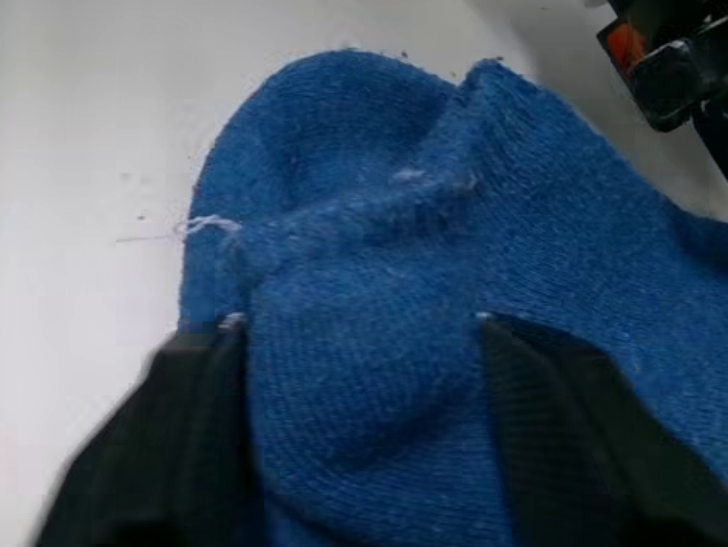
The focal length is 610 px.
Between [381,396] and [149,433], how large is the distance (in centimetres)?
3.1

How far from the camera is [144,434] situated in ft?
0.21

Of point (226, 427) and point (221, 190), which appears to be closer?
point (226, 427)

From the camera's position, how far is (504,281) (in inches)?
4.16

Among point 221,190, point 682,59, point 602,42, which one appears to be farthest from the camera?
point 602,42

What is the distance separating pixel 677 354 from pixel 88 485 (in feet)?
0.33

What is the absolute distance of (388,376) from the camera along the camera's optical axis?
0.08m

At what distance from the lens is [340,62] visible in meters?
0.12

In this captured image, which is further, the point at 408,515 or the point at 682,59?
the point at 682,59

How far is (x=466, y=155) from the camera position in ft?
0.34

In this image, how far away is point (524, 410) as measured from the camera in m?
0.08

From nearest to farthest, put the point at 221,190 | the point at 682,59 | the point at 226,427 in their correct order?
the point at 226,427
the point at 221,190
the point at 682,59

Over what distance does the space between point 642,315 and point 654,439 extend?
0.178ft

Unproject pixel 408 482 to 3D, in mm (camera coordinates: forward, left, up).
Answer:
(83, -6, -29)

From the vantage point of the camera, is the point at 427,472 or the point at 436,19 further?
the point at 436,19

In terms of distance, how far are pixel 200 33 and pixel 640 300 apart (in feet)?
0.40

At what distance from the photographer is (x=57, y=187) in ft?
0.40

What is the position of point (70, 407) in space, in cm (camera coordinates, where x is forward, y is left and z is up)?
(9.8, 5.0, -2.3)

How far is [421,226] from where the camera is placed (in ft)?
0.32

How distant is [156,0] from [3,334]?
9.9 cm

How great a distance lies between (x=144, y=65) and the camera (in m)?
0.14

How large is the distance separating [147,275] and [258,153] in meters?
0.03

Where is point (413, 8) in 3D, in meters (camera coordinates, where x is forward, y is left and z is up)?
(0.169, -0.014, 0.074)
